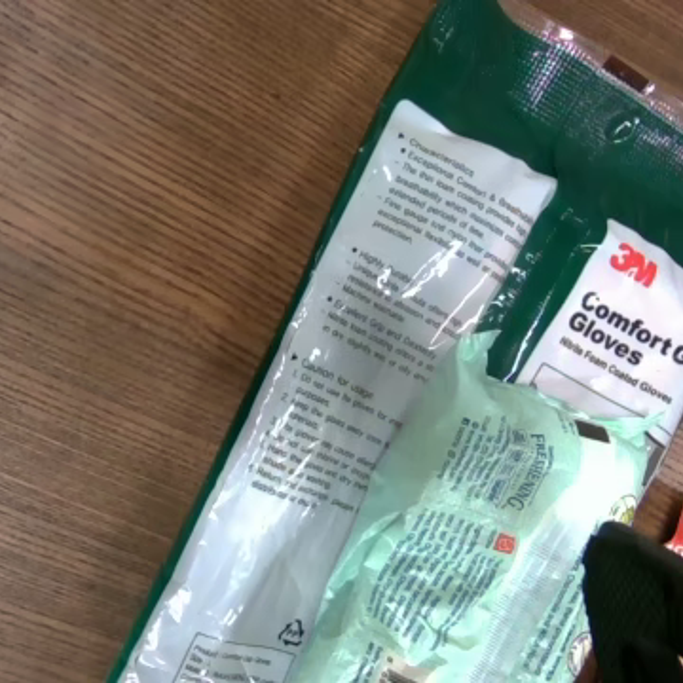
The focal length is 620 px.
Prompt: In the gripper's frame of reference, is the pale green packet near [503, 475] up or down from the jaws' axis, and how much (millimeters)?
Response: Down by 23 mm.

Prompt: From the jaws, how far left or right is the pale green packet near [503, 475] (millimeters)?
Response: Right by 58 mm.

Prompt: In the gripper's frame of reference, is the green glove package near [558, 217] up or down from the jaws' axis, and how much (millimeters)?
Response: Up by 26 mm.

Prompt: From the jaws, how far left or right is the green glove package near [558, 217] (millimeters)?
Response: Right by 85 mm.

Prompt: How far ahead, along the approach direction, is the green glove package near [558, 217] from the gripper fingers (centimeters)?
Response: Approx. 10.7 cm.

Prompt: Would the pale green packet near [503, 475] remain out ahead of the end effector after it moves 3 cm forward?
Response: Yes.

